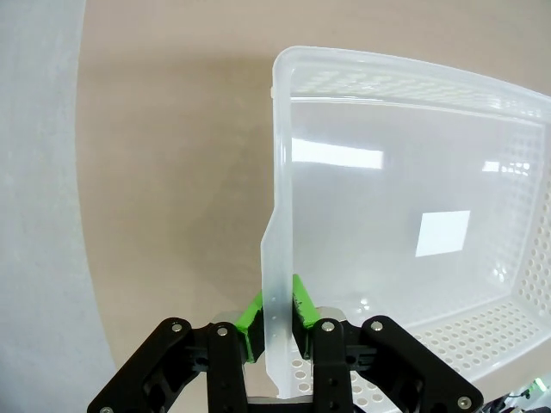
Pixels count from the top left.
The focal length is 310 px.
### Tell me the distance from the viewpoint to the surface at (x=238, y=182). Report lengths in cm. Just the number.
20.2

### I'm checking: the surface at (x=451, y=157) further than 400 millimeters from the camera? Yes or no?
no

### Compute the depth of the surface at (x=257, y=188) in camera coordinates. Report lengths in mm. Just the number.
204

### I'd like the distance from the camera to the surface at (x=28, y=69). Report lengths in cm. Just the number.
16.1

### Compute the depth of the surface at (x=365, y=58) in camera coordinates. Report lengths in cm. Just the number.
12.1

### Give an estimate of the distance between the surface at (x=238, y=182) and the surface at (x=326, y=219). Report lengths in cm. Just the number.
6.6

